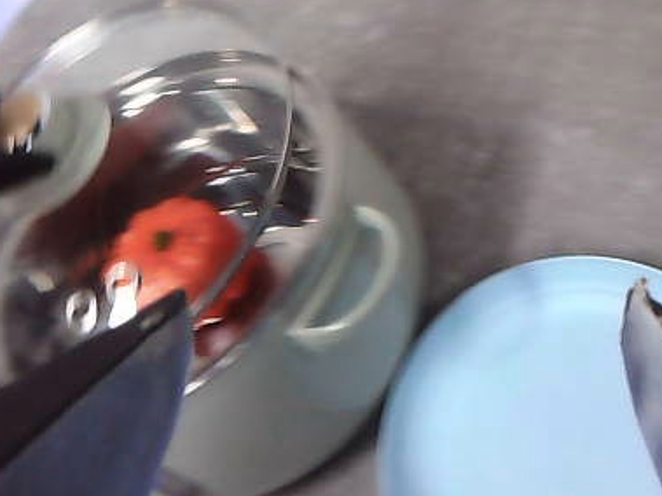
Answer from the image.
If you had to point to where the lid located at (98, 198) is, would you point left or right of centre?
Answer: Left
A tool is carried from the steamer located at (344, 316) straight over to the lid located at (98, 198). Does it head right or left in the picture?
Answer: Left
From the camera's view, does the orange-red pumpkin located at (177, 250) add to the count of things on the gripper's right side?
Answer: No
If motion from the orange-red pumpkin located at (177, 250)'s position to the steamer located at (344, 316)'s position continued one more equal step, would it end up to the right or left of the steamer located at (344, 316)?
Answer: Right
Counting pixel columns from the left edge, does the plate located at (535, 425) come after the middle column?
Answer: Yes
